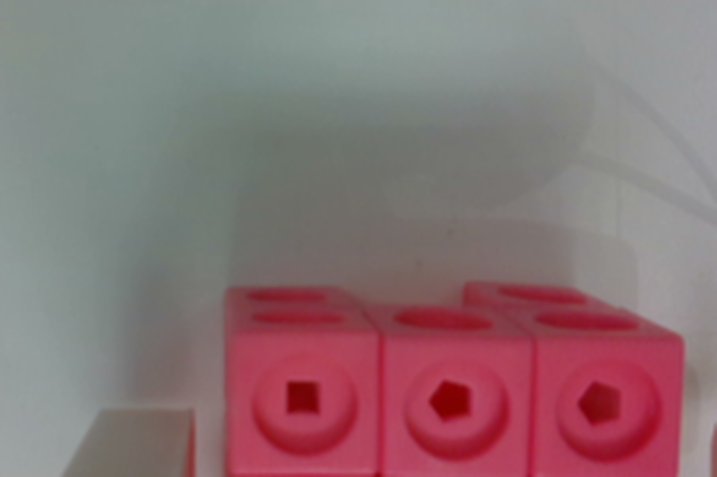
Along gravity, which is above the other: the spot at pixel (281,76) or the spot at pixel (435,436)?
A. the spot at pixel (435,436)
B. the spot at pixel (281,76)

A

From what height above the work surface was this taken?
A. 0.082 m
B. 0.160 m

B

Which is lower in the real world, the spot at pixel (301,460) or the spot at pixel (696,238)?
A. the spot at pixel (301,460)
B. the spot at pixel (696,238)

B

